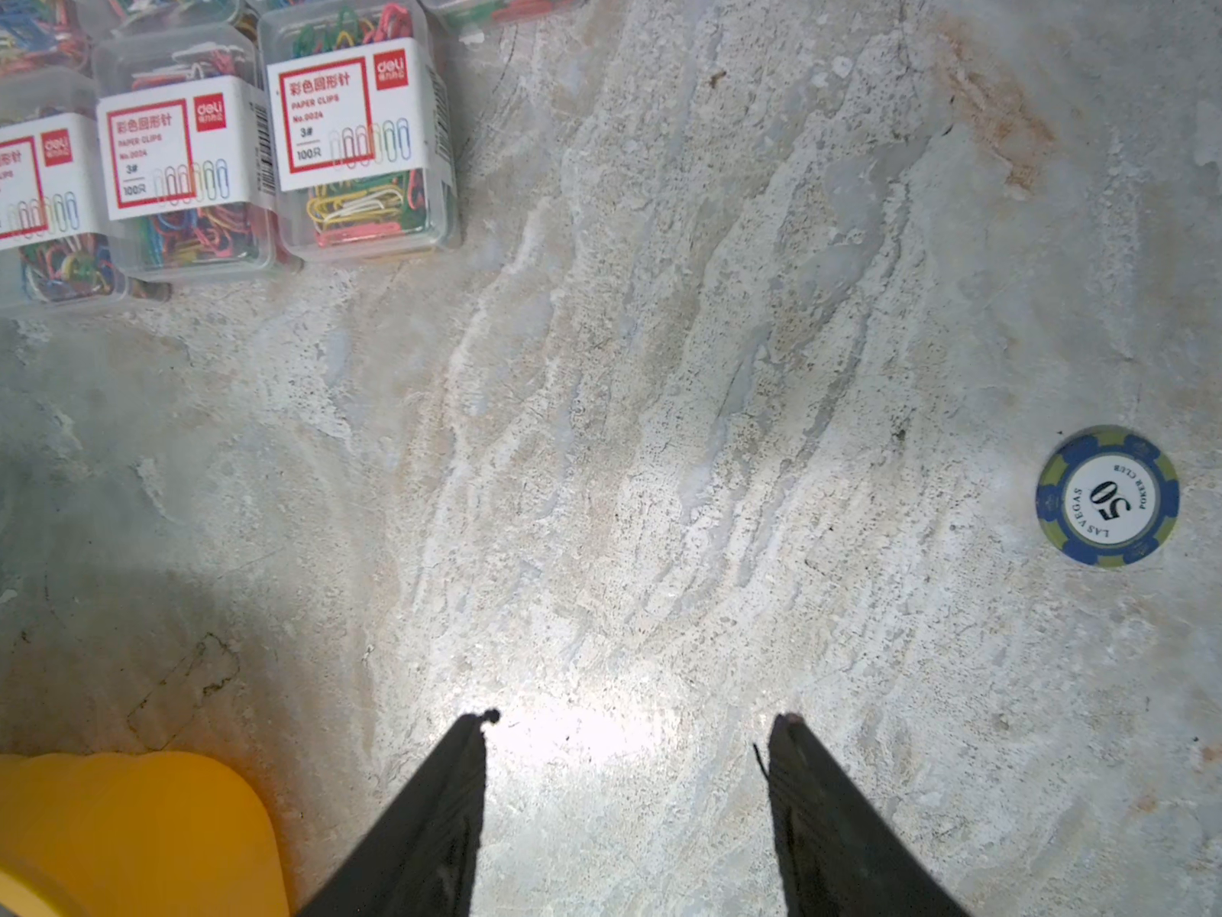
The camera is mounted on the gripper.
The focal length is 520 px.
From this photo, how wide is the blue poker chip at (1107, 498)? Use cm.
It's about 4.2 cm across.

